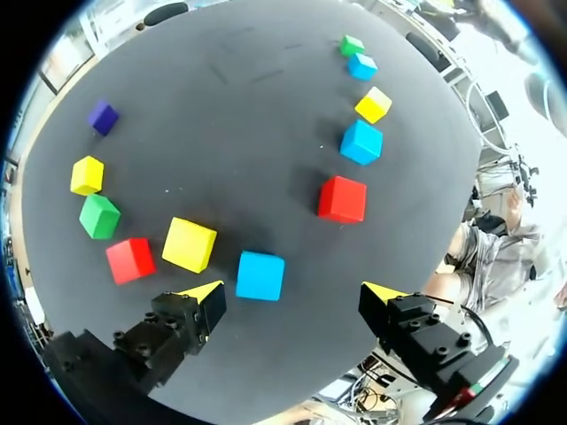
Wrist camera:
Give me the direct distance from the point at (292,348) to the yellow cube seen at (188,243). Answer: approximately 132 mm
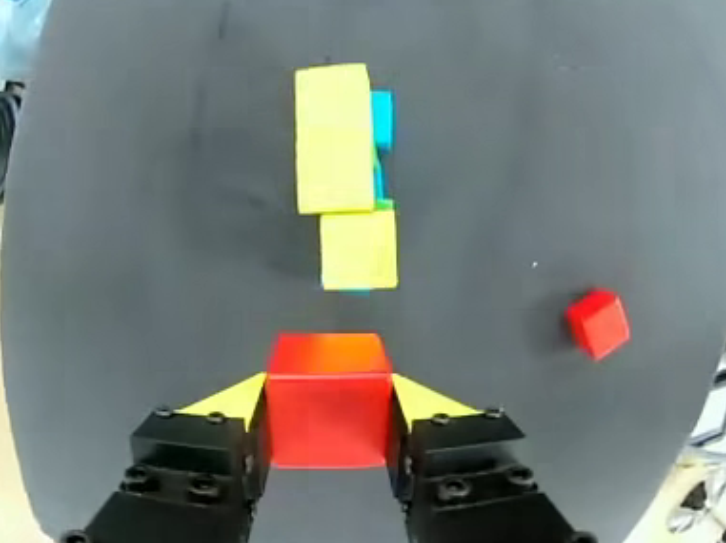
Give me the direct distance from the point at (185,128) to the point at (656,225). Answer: approximately 344 mm
